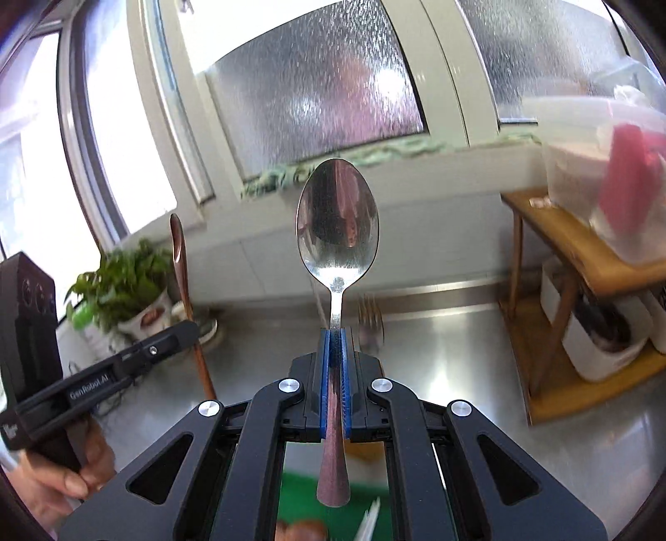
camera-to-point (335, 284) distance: 13 cm
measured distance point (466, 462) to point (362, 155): 37 cm
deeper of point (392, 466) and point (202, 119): point (202, 119)
